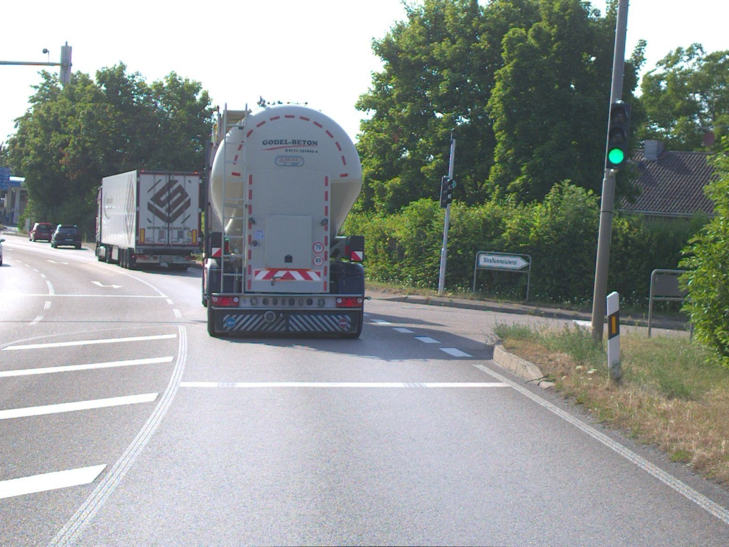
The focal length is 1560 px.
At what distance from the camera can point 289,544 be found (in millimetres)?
8049

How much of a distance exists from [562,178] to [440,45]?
10.0 metres

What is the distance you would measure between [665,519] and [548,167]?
3867cm

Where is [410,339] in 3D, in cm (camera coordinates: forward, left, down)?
(2498, -74, 105)

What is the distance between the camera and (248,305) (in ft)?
80.0

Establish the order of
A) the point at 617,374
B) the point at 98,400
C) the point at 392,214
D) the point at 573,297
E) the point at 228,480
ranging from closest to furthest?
the point at 228,480
the point at 98,400
the point at 617,374
the point at 573,297
the point at 392,214

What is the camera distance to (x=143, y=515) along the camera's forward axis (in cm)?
886

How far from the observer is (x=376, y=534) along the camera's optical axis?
8.34m

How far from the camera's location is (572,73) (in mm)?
48184

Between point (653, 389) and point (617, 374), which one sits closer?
point (653, 389)

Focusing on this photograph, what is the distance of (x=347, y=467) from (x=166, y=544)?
2951 mm

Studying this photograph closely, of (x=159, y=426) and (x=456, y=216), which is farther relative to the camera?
(x=456, y=216)

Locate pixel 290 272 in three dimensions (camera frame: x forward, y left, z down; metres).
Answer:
(24.46, 1.16, -0.01)

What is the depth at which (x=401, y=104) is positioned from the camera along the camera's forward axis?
56.4 m

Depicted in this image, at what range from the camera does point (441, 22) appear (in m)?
56.6

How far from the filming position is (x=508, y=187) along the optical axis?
4910 centimetres

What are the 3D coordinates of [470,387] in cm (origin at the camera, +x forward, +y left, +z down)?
(1703, -116, 124)

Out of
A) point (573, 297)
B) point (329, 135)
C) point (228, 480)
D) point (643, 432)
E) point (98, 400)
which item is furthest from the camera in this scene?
point (573, 297)

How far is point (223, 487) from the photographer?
9813 millimetres

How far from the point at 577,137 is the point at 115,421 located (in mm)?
34948

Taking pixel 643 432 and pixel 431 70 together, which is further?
pixel 431 70

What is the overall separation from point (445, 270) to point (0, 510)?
1459 inches

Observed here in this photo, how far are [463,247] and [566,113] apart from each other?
579 cm
